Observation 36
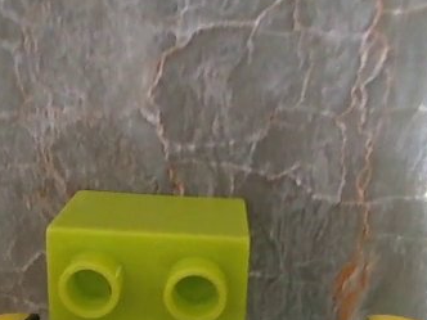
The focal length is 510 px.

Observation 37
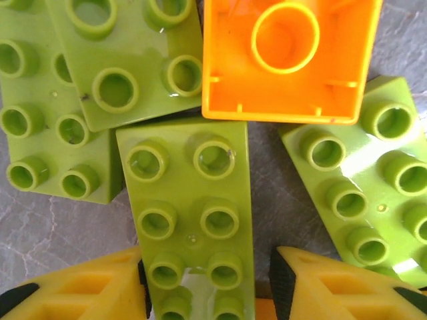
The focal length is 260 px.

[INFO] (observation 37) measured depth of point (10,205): 9.6 cm
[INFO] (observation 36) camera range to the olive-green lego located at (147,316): 8.0 cm
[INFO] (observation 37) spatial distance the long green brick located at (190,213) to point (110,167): 2.9 cm
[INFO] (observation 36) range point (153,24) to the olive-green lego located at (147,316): 4.9 cm
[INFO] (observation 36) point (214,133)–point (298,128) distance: 1.5 cm
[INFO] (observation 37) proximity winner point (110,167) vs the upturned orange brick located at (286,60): the upturned orange brick located at (286,60)
